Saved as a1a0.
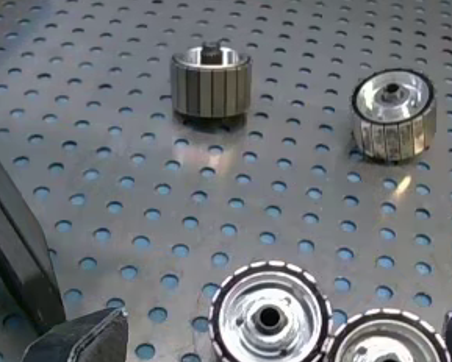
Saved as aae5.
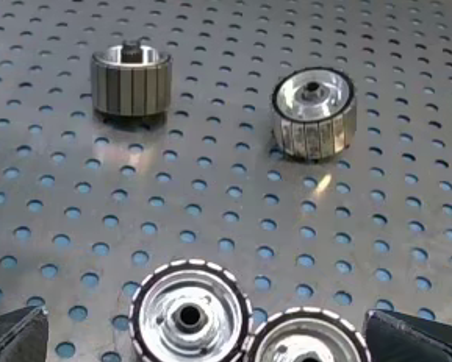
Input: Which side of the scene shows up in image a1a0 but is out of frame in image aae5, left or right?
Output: Left.
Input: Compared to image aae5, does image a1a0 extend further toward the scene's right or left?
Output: Left.
